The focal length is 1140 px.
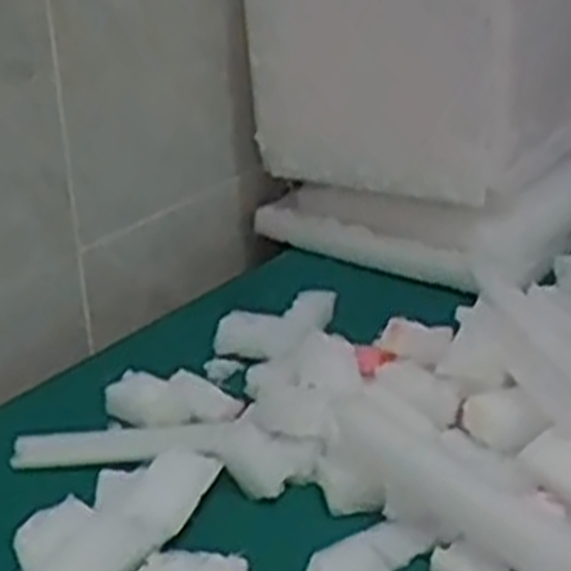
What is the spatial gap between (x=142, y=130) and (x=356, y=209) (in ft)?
0.557

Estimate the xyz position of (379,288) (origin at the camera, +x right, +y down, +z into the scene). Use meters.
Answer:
(0.069, 0.003, 0.837)

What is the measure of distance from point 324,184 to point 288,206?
0.156ft

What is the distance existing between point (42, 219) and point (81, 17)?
0.131 metres

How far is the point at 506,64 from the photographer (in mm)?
759

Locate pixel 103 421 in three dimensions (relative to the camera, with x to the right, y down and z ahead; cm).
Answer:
(-11.0, 8.3, 69.1)

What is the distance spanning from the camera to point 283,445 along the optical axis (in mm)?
643

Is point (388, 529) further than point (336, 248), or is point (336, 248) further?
point (336, 248)

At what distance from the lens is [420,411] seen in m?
0.628

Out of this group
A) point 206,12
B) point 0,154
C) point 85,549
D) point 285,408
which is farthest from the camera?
point 206,12

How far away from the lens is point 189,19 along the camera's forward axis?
82.3cm

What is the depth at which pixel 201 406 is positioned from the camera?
2.273ft

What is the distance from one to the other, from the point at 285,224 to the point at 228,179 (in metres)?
0.059

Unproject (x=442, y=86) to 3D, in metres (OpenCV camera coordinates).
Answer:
(0.105, -0.132, 0.783)

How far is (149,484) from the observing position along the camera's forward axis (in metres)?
0.611

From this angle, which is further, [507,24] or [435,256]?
[435,256]

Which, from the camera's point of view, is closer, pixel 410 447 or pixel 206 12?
pixel 410 447

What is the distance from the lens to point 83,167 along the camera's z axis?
78.6 cm

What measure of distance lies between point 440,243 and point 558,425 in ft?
0.883

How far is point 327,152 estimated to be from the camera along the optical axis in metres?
0.854

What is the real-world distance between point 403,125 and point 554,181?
0.423ft

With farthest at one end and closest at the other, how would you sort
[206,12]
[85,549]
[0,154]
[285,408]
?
1. [206,12]
2. [0,154]
3. [285,408]
4. [85,549]

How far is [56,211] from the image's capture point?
78.0 centimetres
